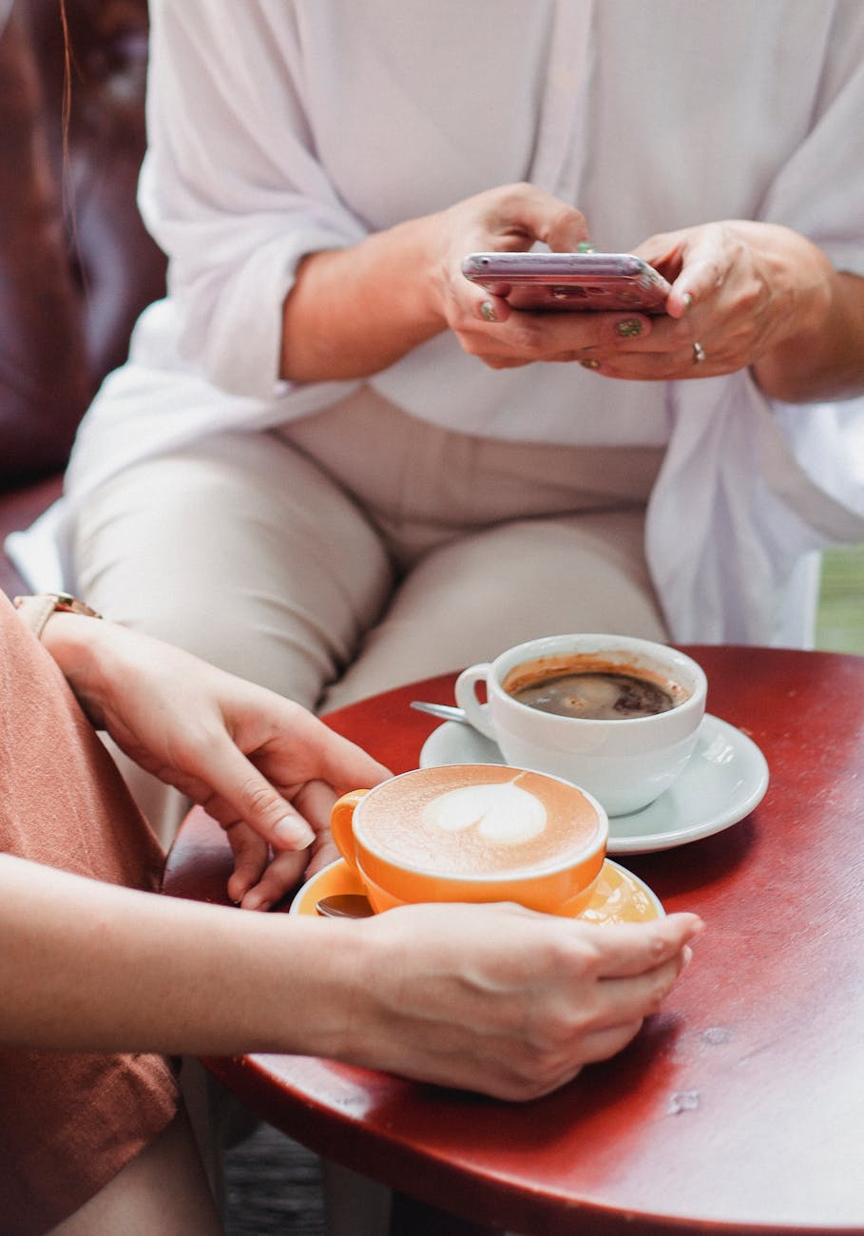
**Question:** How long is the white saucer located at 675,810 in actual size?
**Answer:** 16.5 cm

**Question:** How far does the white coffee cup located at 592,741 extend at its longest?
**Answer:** 11.3 cm

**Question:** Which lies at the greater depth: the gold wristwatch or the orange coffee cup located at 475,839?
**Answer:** The gold wristwatch

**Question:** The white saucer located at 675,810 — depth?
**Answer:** 87.8 cm

